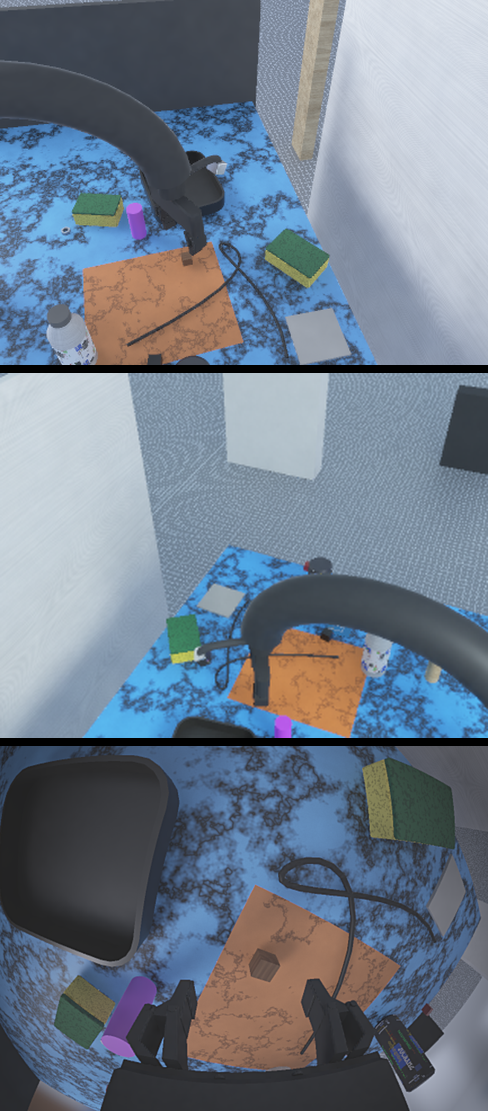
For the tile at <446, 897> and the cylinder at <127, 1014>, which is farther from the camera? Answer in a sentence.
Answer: For the tile at <446, 897> versus the cylinder at <127, 1014>, the deeper object is the tile.
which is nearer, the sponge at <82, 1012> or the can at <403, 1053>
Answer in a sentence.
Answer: Of the two, the sponge at <82, 1012> and the can at <403, 1053>, the one nearest the camera is the sponge.
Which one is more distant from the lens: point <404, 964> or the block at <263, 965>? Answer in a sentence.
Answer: Of point <404, 964> and the block at <263, 965>, the camera is farther from point <404, 964>.
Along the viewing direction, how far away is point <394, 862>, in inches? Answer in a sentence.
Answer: The estimated depth of point <394, 862> from the camera is 6.0 inches.
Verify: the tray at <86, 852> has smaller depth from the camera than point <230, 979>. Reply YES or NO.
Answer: YES
